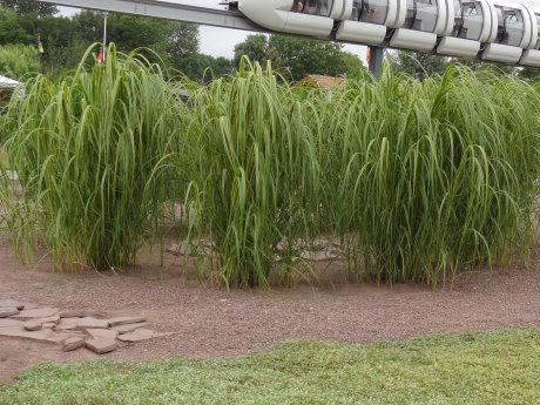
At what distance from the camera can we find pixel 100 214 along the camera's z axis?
22.3 ft

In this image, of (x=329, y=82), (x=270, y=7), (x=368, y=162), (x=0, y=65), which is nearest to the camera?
(x=368, y=162)

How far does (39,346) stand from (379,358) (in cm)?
193

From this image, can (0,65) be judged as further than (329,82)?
Yes

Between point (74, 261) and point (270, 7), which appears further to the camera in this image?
point (270, 7)

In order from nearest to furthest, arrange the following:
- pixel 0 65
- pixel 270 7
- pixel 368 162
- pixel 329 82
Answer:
pixel 368 162 < pixel 329 82 < pixel 270 7 < pixel 0 65

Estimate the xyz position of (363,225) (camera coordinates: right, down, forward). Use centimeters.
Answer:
(72, 18, 661)

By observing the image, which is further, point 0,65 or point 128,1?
point 0,65

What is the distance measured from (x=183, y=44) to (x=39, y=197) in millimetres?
32218

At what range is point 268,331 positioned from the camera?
539 centimetres

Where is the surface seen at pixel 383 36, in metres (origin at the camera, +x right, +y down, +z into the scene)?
(2.61, -3.80, 19.91)

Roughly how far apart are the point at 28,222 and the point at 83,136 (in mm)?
1013

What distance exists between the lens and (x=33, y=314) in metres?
5.62

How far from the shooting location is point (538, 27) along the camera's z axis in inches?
906

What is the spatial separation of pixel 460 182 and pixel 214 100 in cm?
197

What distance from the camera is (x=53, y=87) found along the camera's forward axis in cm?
752

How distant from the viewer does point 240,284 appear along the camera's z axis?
6640 mm

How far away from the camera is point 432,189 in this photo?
6401 mm

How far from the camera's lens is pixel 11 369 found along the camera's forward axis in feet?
14.8

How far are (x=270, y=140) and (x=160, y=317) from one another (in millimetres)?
1480

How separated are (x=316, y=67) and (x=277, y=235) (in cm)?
2082

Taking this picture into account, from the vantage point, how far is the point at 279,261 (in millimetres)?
6657

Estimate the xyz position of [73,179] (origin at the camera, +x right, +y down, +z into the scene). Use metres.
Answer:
(-1.47, -0.17, 6.67)
